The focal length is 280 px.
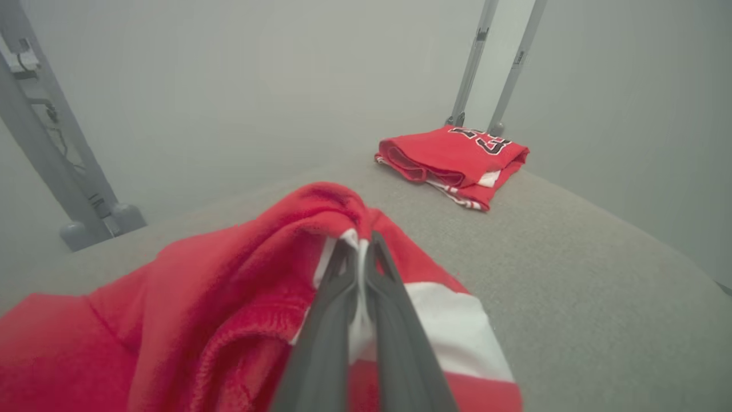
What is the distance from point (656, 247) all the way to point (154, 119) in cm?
73.3

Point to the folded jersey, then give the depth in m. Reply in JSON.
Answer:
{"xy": [452, 157], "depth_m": 0.381}

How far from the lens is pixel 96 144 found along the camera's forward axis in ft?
1.335

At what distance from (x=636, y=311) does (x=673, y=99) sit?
66.7cm

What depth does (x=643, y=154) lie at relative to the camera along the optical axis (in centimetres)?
67.0

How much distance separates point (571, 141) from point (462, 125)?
0.363 m

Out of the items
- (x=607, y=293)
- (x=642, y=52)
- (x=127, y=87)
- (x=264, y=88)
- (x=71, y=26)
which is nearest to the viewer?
(x=607, y=293)

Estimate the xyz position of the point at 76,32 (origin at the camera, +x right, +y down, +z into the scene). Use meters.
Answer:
(-0.369, -0.238, 0.328)

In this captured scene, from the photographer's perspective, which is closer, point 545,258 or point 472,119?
point 545,258

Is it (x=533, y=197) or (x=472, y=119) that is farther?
(x=472, y=119)

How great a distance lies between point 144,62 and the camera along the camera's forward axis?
0.392m

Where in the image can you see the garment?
(229, 269)

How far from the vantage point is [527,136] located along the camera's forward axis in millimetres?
876

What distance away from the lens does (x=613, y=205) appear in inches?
29.81

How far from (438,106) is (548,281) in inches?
30.55

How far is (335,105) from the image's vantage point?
647 mm

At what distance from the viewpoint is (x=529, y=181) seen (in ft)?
1.371

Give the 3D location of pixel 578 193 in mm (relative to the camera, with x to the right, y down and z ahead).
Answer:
(623, -76, 813)

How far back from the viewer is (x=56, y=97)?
0.349 metres
